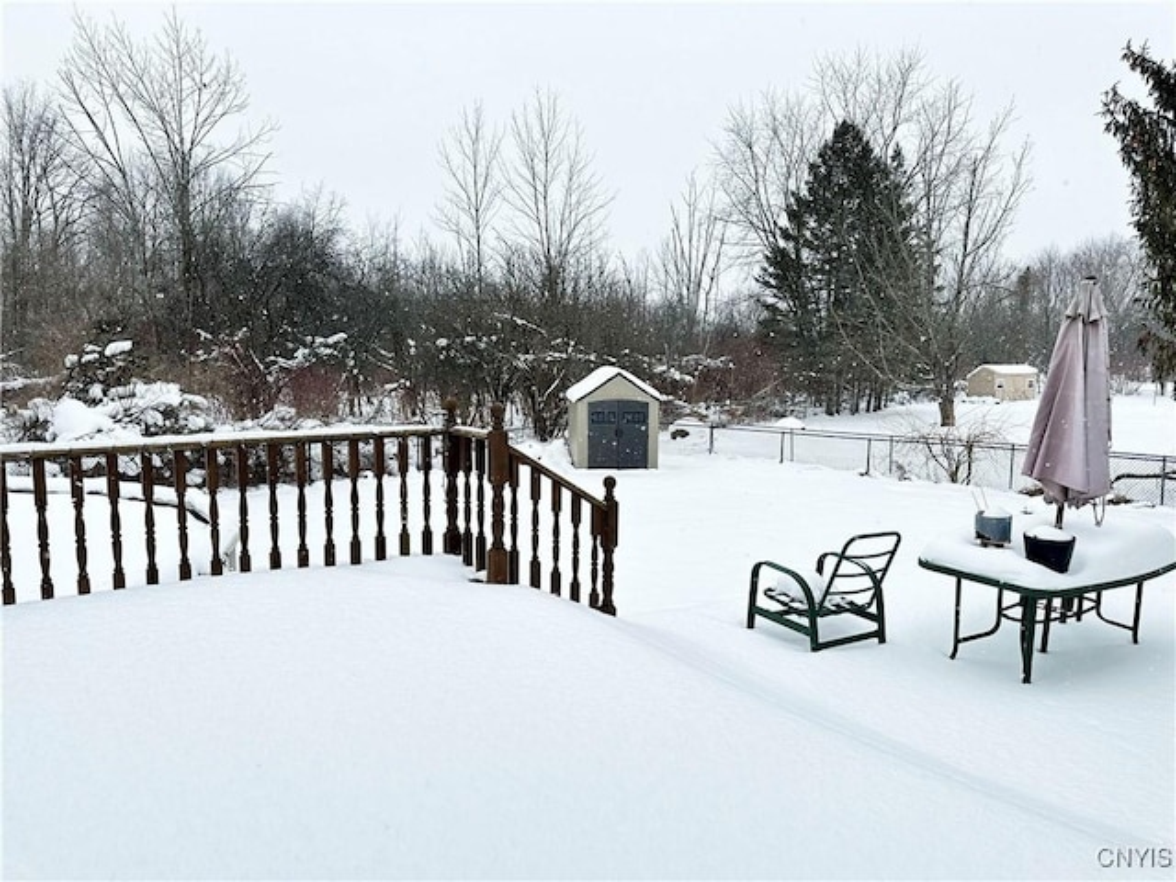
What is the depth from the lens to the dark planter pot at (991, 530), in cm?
443.8
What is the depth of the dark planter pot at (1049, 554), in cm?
407.0
